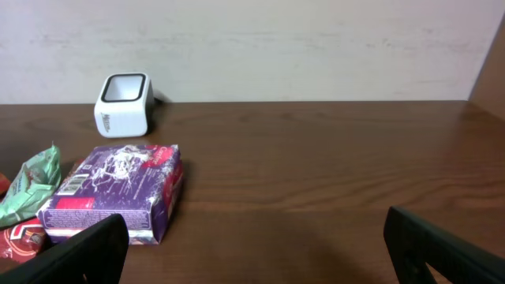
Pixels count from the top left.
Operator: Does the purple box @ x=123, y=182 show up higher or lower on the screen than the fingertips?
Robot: higher
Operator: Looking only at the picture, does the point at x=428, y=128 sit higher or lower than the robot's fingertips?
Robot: higher
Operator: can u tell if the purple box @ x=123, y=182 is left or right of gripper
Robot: left
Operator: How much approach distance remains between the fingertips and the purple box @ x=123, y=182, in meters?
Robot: 0.159m
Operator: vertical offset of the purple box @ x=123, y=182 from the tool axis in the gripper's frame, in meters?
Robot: down by 0.084m
